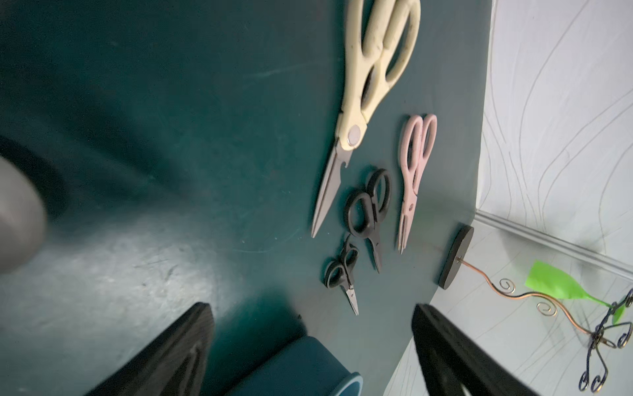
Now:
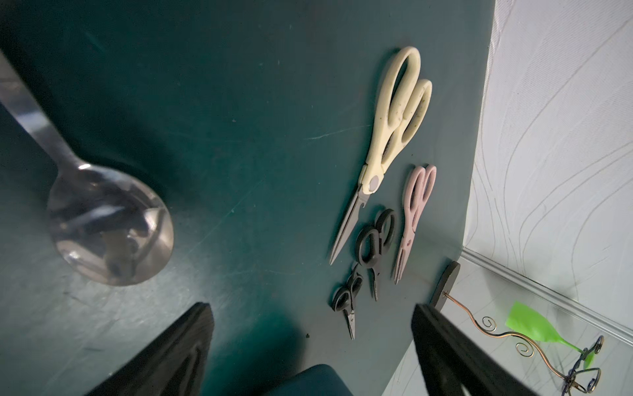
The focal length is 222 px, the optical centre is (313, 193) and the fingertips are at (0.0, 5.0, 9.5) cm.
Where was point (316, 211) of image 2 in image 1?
[281, 173]
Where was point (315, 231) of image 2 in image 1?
[288, 199]
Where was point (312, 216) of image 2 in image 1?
[277, 181]
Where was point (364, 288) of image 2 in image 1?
[362, 260]
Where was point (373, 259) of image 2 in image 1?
[368, 228]
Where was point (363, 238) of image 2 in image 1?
[351, 204]
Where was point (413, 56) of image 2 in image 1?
out of view
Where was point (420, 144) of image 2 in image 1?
[413, 89]
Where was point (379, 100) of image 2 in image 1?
[348, 21]
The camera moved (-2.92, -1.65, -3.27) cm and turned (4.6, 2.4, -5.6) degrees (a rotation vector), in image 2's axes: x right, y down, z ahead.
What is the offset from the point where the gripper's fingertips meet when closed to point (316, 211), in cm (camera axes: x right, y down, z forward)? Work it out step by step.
In image 1: (281, 173)
Lens distortion: small
Without the rotation = (281, 173) rotated by (-4.6, -2.4, 5.6) degrees = (273, 187)
Parallax in x = 273 − 316 = -43 px
Pixels from centre = 273 − 313 = -40 px
Depth = (focal length × move right − pixels from centre × move ahead) ÷ parallax = (222 × (-2.92) − (-40) × (-3.27)) ÷ (-43) = (-648.24 − 130.8) ÷ (-43) = -779.04 ÷ (-43) = 18.1 cm
Right of the camera = (x − centre x) × depth ÷ focal length = (316 − 313) × 18.1 ÷ 222 = 0.2 cm
Down from the camera = (y − centre y) × depth ÷ focal length = (211 − 193) × 18.1 ÷ 222 = 1.5 cm
From the fingertips = (right, down, depth) − fingertips = (0.2, 1.5, 18.1) − (0.0, 5.0, 9.5) = (0.2, -3.5, 8.6) cm
Between the fingers? no
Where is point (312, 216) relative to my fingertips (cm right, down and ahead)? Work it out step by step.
In image 1: (277, 181)
Lens distortion: small
Without the rotation = (277, 181) rotated by (-4.6, -2.4, 5.6) degrees = (268, 195)
Parallax in x = 268 − 312 = -44 px
Pixels from centre = 268 − 313 = -45 px
Depth = (focal length × move right − pixels from centre × move ahead) ÷ parallax = (222 × (-2.92) − (-45) × (-3.27)) ÷ (-44) = (-648.24 − 147.15) ÷ (-44) = -795.39 ÷ (-44) = 18.1 cm
Right of the camera = (x − centre x) × depth ÷ focal length = (312 − 313) × 18.1 ÷ 222 = -0.1 cm
Down from the camera = (y − centre y) × depth ÷ focal length = (216 − 193) × 18.1 ÷ 222 = 1.9 cm
From the fingertips = (right, down, depth) − fingertips = (-0.1, 1.9, 18.1) − (0.0, 5.0, 9.5) = (-0.1, -3.1, 8.6) cm
Between the fingers? no
